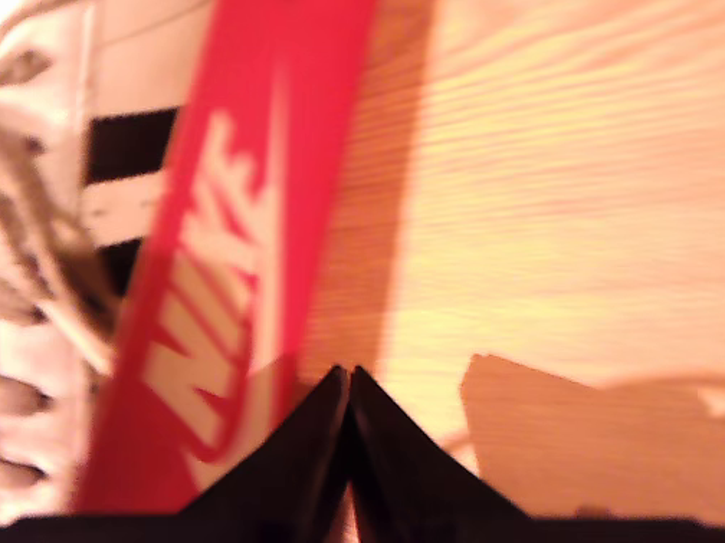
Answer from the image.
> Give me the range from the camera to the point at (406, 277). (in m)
around 0.199 meters
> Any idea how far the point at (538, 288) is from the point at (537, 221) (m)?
around 0.020 meters
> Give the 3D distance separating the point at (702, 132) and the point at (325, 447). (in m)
around 0.146 meters
